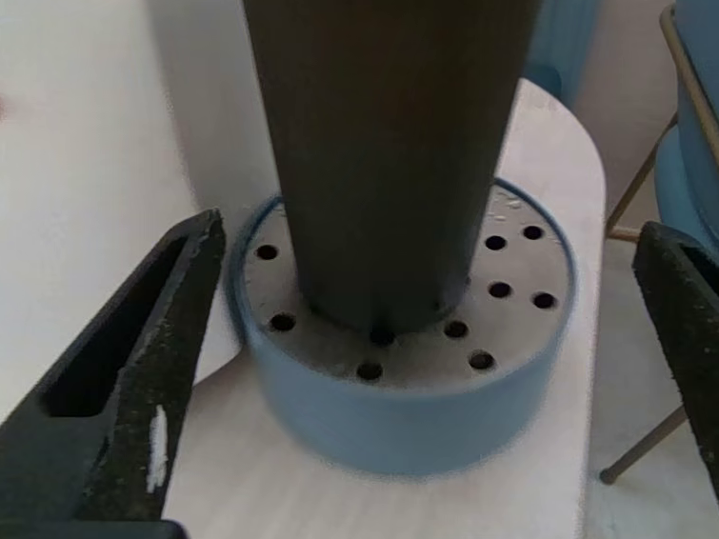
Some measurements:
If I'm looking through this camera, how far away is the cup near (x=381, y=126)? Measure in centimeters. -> 14.4 centimeters or so.
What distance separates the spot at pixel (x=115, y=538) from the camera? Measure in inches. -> Maybe 2.4 inches.
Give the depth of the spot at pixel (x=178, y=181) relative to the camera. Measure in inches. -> I'd estimate 7.0 inches.
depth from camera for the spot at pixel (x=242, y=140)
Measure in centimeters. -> Roughly 20.4 centimeters.
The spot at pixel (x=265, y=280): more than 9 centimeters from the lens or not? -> yes
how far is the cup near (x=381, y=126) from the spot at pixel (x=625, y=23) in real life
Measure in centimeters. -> Straight line: 115.6 centimeters.
